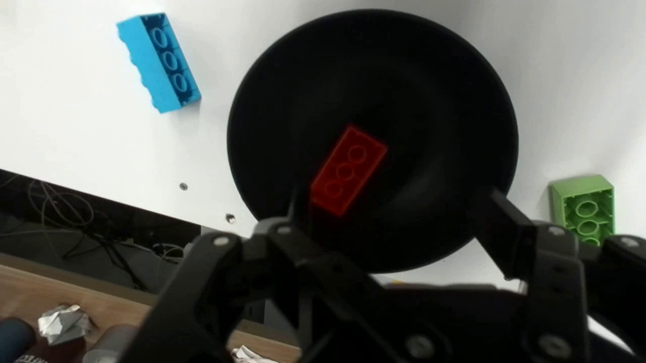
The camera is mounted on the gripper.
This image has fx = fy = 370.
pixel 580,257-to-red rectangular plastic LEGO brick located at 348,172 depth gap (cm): 15
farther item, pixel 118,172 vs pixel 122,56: pixel 118,172
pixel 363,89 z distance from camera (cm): 26
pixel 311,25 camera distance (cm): 20
